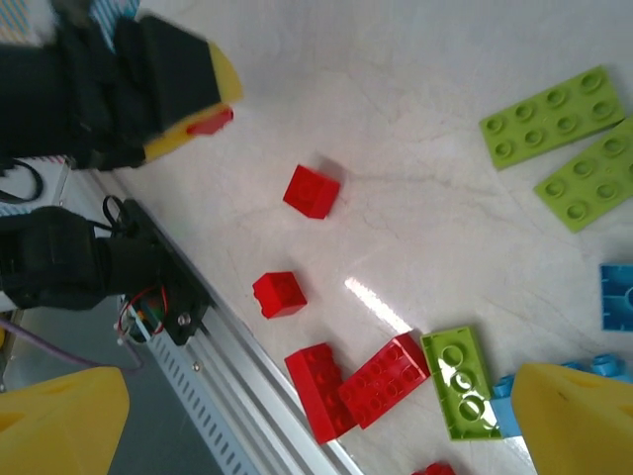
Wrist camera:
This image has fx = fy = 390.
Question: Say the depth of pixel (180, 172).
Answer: ~431 millimetres.

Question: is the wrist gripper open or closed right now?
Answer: It's open, with the two yellow fingers well apart at the left and right edges.

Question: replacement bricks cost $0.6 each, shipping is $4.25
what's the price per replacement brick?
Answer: $0.6 each

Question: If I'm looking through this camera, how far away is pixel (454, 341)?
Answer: ~237 millimetres.

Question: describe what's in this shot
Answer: A wrist camera view of red, lime green and blue toy bricks scattered on a pale tabletop, with yellow gripper fingers at the edges and black robot arm parts on the left.

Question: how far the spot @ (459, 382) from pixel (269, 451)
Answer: ~189 millimetres.

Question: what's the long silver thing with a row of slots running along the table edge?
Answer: It's a metal rail or frame piece along the side of the work surface.

